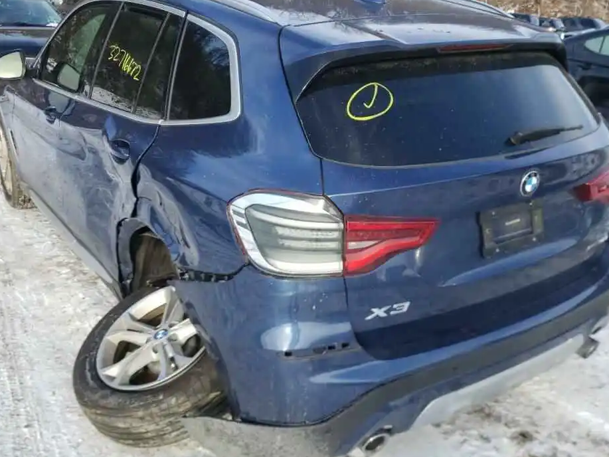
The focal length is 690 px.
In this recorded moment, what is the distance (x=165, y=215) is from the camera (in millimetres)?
2731

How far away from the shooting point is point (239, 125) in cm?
248

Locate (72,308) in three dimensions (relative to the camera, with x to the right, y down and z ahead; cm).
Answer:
(-139, 48, 414)

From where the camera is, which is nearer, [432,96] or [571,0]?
[432,96]

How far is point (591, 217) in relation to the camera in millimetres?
2854

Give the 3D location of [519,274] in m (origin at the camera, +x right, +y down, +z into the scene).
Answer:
(0.81, 0.17, 2.61)

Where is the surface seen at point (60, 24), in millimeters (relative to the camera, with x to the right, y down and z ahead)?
(-1576, -1321, 4440)

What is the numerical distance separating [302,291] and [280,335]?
0.16 meters

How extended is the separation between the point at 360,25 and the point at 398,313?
1.11 meters

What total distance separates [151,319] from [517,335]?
162 cm

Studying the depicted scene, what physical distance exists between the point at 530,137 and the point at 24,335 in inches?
113

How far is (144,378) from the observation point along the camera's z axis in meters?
3.03

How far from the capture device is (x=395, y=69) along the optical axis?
2.47 meters

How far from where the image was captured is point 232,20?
273 centimetres

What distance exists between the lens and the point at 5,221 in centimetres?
548

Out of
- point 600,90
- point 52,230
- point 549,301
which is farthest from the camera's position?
point 600,90

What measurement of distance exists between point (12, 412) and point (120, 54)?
179cm

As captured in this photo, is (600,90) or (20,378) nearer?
(20,378)

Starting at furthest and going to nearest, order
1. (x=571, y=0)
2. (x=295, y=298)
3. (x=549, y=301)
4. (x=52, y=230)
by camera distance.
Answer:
1. (x=571, y=0)
2. (x=52, y=230)
3. (x=549, y=301)
4. (x=295, y=298)

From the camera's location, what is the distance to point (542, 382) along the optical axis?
347cm

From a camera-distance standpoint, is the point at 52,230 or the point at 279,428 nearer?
the point at 279,428

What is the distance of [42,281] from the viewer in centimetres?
449

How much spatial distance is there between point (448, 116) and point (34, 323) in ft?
8.90
